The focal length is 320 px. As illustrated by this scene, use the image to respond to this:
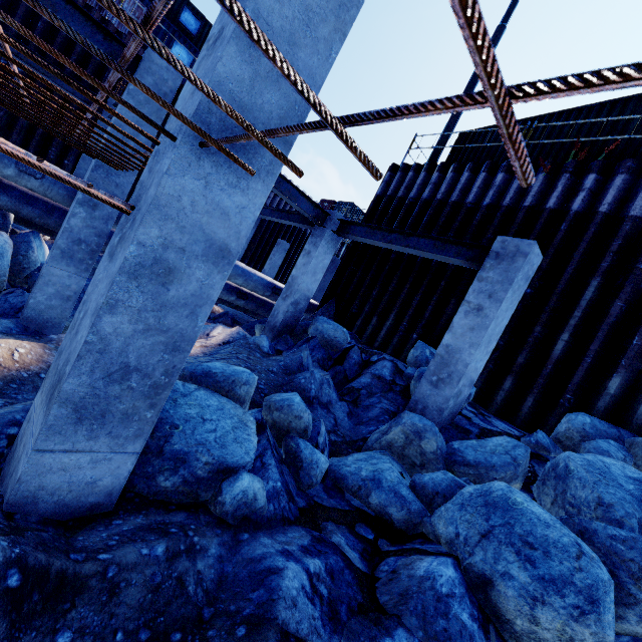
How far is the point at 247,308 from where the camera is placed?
11.3 m

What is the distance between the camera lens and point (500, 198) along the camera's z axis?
8.51 m

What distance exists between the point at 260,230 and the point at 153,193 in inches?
844

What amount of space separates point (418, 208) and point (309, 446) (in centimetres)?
870

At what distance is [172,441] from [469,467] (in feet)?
11.8

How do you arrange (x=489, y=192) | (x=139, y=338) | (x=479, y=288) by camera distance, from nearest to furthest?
(x=139, y=338) < (x=479, y=288) < (x=489, y=192)

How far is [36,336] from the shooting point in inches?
206

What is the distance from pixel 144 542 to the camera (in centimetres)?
199

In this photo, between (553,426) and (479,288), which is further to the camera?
(553,426)

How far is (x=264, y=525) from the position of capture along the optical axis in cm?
256

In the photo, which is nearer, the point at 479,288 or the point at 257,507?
the point at 257,507

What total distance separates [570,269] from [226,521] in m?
7.89

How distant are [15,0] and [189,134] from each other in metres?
15.5

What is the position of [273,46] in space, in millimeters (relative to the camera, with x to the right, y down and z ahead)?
(-108, -619, 725)

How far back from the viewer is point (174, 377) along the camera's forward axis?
223 cm

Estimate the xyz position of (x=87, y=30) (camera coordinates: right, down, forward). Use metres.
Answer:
(-3.65, -4.54, 5.02)

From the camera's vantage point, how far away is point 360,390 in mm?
6547

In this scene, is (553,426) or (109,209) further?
(553,426)

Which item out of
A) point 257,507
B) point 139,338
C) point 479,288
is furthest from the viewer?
point 479,288

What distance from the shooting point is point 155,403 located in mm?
2221

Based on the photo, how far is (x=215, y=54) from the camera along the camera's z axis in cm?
186

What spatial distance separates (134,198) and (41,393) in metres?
1.48

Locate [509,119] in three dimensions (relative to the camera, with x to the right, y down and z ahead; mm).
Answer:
(342, -365, 583)
